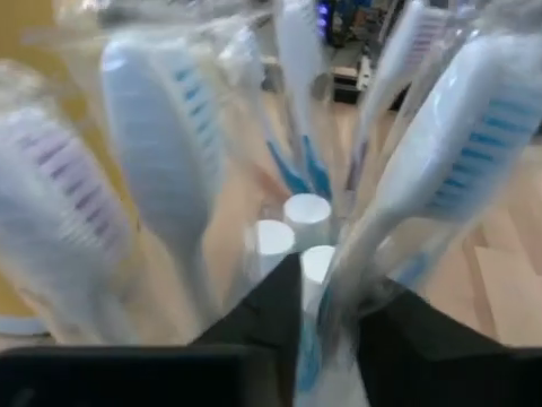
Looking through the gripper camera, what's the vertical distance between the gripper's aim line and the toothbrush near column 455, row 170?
Up by 3.8 centimeters.

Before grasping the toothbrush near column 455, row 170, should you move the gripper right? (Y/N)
Y.

